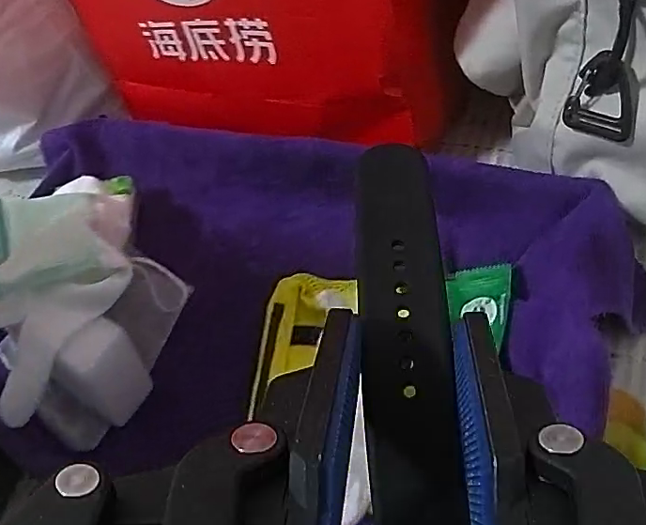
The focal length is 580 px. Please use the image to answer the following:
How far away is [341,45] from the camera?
265mm

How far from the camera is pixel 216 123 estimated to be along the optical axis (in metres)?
0.350

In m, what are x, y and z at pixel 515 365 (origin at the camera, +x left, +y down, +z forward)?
(-0.077, 0.044, 0.225)

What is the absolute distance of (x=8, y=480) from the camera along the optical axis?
9.94 inches

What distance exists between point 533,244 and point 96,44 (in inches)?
12.01

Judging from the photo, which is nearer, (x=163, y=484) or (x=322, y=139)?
(x=163, y=484)

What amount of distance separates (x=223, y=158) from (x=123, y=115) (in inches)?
5.43

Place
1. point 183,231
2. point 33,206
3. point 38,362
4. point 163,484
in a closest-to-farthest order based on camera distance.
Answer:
point 163,484, point 38,362, point 33,206, point 183,231

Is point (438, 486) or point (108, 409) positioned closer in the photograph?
point (438, 486)

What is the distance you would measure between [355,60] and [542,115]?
9.4 centimetres

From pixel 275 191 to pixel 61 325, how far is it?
0.476 feet

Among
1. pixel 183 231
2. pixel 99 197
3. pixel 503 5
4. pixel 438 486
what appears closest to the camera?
pixel 438 486

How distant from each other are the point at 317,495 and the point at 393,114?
244mm

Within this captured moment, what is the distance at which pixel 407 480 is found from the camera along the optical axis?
0.109 metres

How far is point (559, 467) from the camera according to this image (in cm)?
7.1

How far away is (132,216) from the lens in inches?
13.21

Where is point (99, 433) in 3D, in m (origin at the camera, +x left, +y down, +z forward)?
(0.111, 0.086, 0.262)

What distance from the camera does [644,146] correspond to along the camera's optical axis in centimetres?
21.9

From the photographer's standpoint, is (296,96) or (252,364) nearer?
(252,364)

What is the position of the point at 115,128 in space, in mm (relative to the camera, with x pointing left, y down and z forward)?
(141, -85, 363)

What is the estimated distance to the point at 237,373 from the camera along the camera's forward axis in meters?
0.272

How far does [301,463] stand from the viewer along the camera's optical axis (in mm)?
78

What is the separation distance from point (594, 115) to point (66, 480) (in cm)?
23.8
